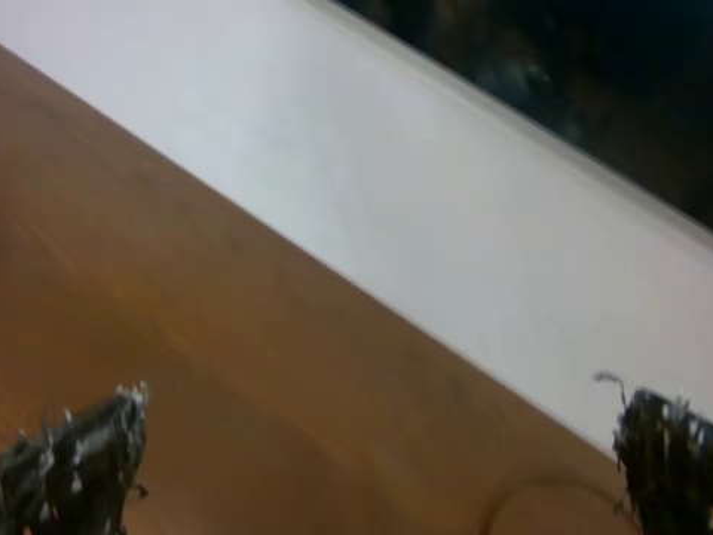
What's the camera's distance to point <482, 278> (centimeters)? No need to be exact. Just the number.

77

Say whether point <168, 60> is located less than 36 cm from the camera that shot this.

Nope

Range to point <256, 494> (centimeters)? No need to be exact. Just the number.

47

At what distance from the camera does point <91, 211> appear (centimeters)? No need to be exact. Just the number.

70

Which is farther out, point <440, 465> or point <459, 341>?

point <459, 341>

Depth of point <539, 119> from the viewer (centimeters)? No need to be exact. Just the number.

69

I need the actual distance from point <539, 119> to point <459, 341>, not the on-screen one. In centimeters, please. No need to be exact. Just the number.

38

